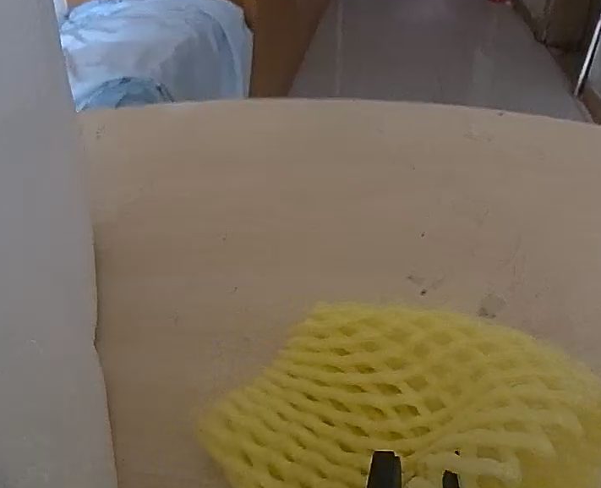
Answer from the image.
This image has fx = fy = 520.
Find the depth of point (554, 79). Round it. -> 7 ft
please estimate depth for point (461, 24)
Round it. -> 9 ft
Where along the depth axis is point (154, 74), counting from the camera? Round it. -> 3 ft
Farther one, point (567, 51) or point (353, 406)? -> point (567, 51)
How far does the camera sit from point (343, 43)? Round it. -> 8 ft
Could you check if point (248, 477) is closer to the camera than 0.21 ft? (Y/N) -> N
